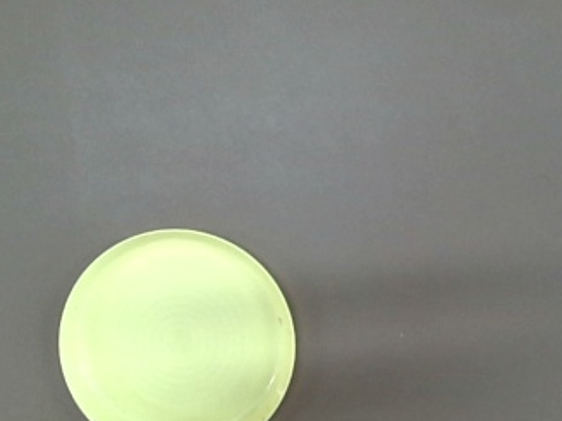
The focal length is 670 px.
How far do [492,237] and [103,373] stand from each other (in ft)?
1.09

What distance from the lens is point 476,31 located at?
1.724 feet

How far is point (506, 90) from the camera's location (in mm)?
526

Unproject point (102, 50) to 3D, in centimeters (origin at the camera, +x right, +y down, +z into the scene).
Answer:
(-13.8, -12.3, 52.7)

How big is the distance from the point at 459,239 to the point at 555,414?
0.550 ft

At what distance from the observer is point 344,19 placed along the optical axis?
1.724 ft

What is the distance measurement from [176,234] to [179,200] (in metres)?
0.03

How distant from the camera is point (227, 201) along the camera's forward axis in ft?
1.74

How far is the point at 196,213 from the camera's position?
1.740ft

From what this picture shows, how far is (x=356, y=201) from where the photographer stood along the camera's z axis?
529 mm

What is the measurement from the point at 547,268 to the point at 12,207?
16.92 inches

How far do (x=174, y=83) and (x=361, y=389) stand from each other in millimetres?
286

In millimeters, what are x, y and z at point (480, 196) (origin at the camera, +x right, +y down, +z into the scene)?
(158, -10, 529)

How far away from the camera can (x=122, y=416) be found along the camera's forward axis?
53.0 centimetres

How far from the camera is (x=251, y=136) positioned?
528mm

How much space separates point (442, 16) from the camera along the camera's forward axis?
525 mm

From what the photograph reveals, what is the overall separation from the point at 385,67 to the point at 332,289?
17.9cm

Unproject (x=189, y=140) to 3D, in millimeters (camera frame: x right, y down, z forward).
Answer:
(-71, -54, 529)
